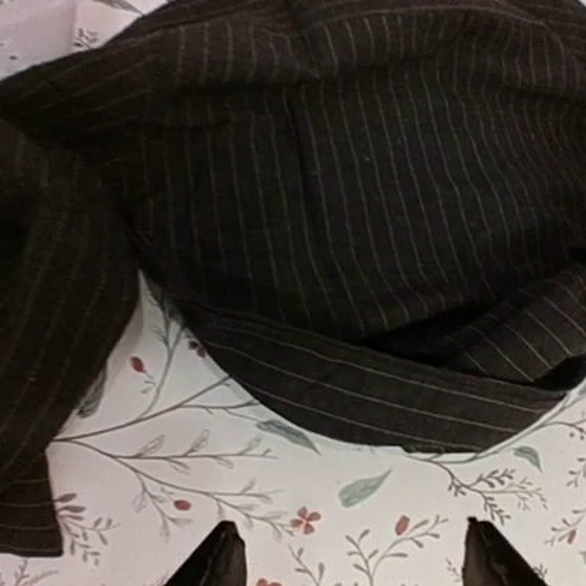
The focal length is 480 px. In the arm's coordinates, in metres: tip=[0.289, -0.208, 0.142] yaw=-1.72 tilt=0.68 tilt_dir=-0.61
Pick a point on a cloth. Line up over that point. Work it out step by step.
Cloth: pixel (509, 212)
Where the gripper would land: (258, 447)
Error right in the image ≈ 0.143 m
Error up in the image ≈ 0.130 m
Image right, in the arm's axes = (cos(yaw), sin(yaw)) = (cos(-1.72), sin(-1.72)) = (-0.149, -0.989)
Image up, in the arm's axes = (-sin(yaw), cos(yaw)) = (0.989, -0.149)
Move = error right × image right + error up × image up = 0.143 × (-0.149, -0.989) + 0.130 × (0.989, -0.149) = (0.107, -0.161) m
New position = tip + move = (0.289, -0.208) + (0.107, -0.161) = (0.396, -0.369) m
Distance to move = √(0.107² + (-0.161)²) = 0.193 m
Lined up before moving (within 0.02 m)? 0.193 ≥ 0.02, so no
